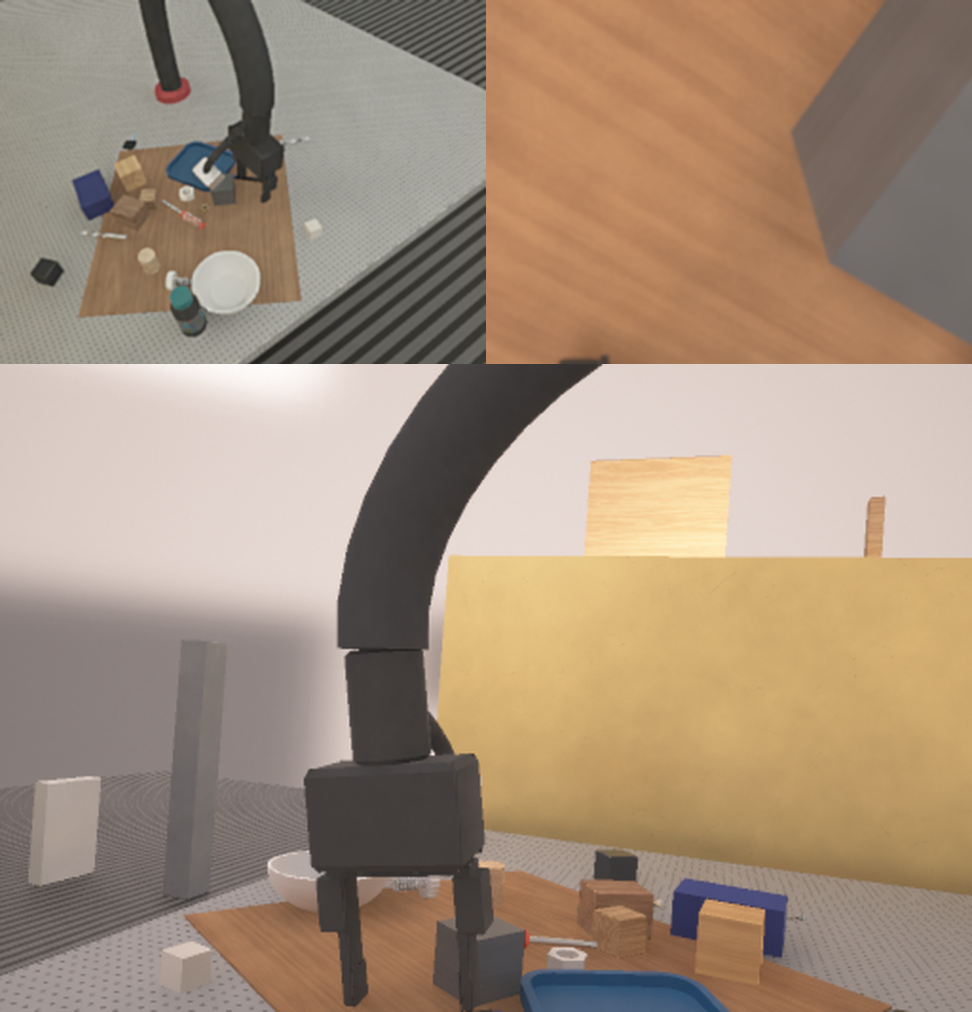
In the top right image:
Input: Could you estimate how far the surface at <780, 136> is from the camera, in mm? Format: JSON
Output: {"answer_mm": 118}
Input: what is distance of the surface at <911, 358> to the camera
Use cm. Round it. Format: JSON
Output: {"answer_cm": 13}
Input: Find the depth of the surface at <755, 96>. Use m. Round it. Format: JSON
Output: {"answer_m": 0.12}
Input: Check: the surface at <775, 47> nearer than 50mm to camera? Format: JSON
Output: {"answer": false}
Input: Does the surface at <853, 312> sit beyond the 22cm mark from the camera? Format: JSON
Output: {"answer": false}
